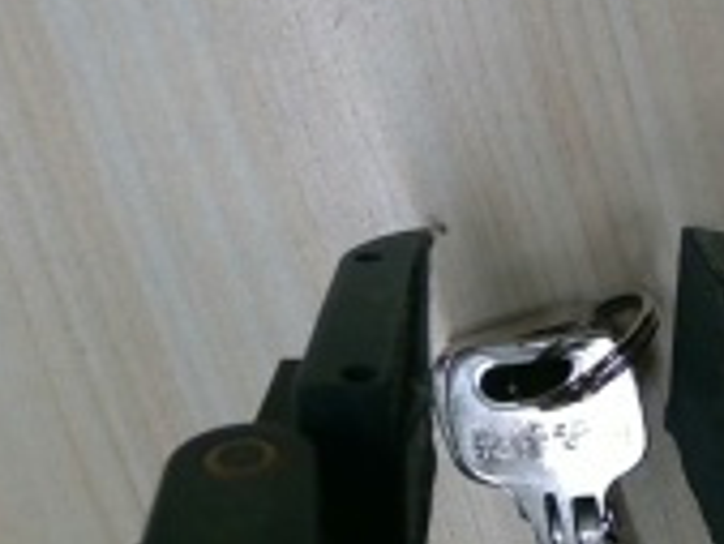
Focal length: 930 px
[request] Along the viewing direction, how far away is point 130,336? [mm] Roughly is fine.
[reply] around 141 mm
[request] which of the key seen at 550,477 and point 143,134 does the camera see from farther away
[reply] point 143,134
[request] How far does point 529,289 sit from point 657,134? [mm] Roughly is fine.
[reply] around 27 mm
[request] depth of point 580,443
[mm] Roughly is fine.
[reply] around 95 mm
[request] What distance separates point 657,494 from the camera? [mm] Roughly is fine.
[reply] around 128 mm
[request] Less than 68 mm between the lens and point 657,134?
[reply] nope
